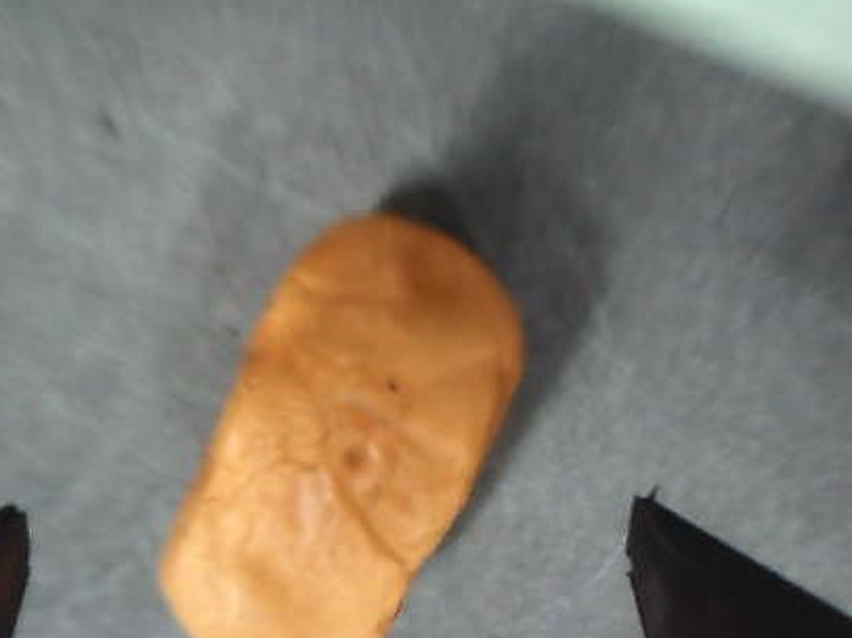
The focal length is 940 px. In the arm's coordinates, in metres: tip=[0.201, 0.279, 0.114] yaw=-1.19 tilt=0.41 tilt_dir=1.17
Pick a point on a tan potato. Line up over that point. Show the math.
Tan potato: pixel (378, 378)
Where the gripper would land: (405, 457)
Gap right in the picture ~ -0.005 m
Gap up in the picture ~ 0.013 m
Picture right, in the arm's axes = (cos(yaw), sin(yaw)) = (cos(-1.19), sin(-1.19)) = (0.372, -0.928)
Picture up, in the arm's axes = (-sin(yaw), cos(yaw)) = (0.928, 0.372)
Move = gap right * picture right + gap up * picture up = -0.005 * (0.372, -0.928) + 0.013 * (0.928, 0.372) = (0.010, 0.009) m
Target = tip + move = (0.201, 0.279) + (0.010, 0.009) = (0.211, 0.288) m
Distance to move = sqrt(0.010**2 + 0.009**2) = 0.013 m
Already lined up (within 0.02 m)? 0.013 < 0.02, so yes
